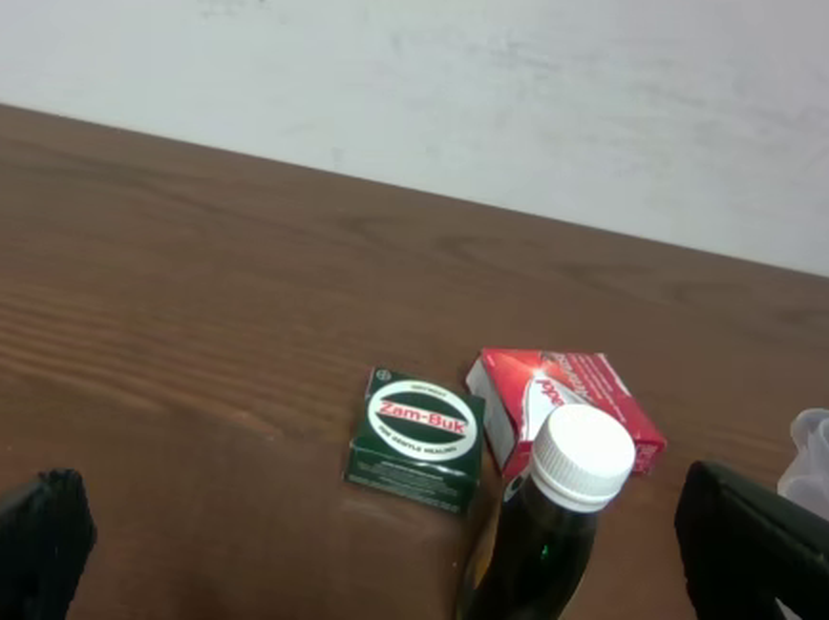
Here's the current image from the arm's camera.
> how much do i slide the jaws over and up or down so they're lined up on the bottle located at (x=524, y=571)
(Unit: cm) Digits only. Use signs: + is right and down.
5.3, 10.6
> What left-right shift would put the TCP in line with the green Zam-Buk box located at (x=417, y=439) (cm)? Digits only. Positive means right.
2.4
> tool tip to the red box located at (x=524, y=380), distance please
(Unit: cm) Digits only.
25.5
